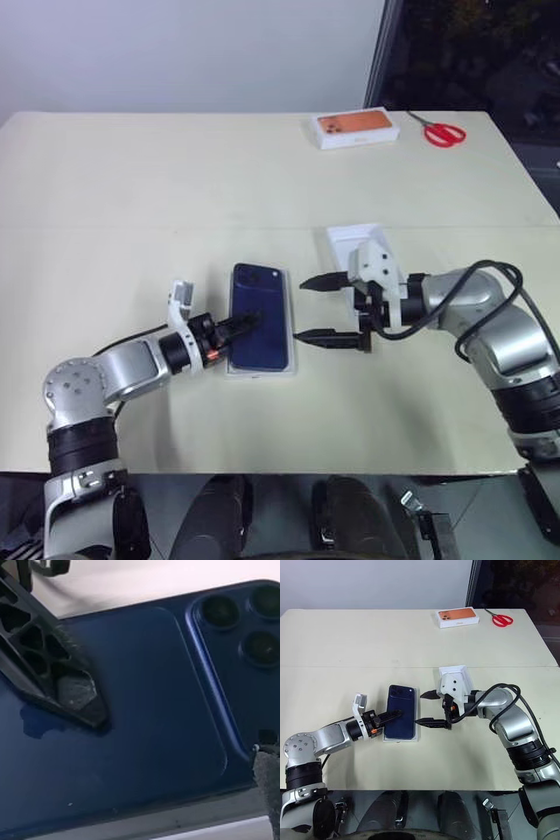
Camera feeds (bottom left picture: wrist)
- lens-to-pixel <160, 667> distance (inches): 6.7
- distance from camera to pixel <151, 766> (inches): 6.0
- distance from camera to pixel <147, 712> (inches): 6.3
